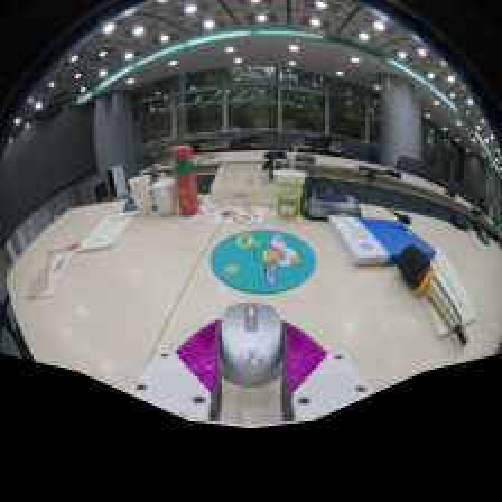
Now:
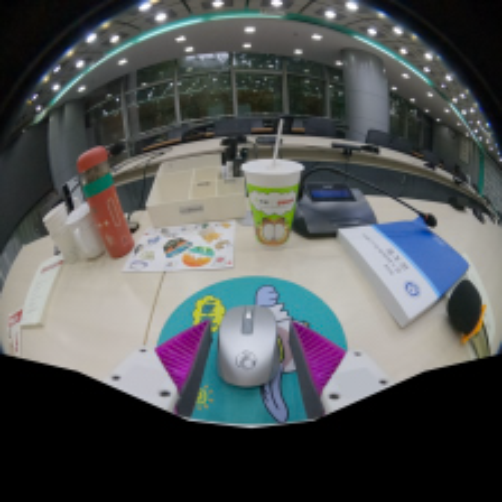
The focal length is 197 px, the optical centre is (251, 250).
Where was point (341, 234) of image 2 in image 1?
[330, 218]
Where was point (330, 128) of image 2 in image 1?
[364, 152]
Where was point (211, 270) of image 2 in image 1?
[249, 225]
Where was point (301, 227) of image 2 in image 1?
[305, 212]
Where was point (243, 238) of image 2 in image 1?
[270, 214]
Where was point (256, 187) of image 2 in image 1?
[279, 183]
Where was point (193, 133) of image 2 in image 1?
[240, 143]
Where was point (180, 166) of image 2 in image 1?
[234, 168]
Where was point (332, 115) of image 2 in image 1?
[371, 139]
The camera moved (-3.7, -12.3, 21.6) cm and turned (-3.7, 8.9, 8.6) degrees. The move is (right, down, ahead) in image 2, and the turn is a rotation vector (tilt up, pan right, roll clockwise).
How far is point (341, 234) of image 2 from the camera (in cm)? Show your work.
Match in image 1: (330, 218)
Lens distortion: too large to triangulate
Depth by eye: about 32.6 cm
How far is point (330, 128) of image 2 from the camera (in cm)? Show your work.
Match in image 1: (364, 152)
Lens distortion: too large to triangulate
Depth by eye: about 257.1 cm
